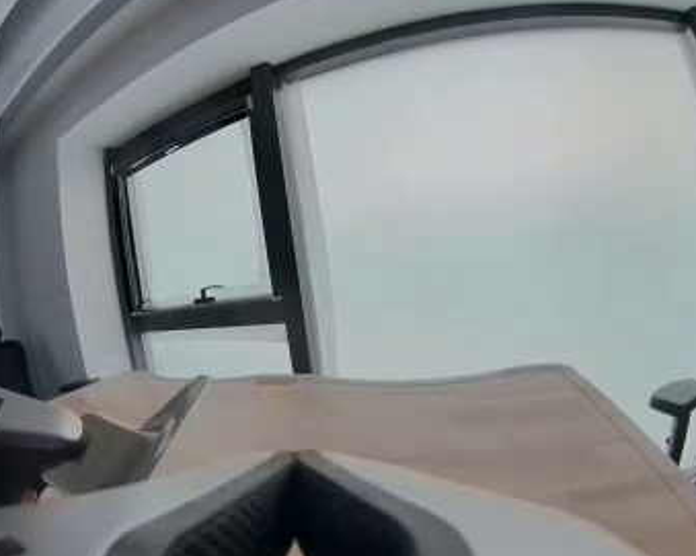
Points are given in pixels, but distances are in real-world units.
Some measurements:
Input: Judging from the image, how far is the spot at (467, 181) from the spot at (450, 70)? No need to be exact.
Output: The straight-line distance between the spot at (467, 181) and the spot at (450, 70) is 390 mm.
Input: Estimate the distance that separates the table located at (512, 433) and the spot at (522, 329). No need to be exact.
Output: A string stretched from the table located at (512, 433) to the spot at (522, 329) would measure 633 mm.
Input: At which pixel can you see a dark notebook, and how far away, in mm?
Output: This photo doesn't show any dark notebook.
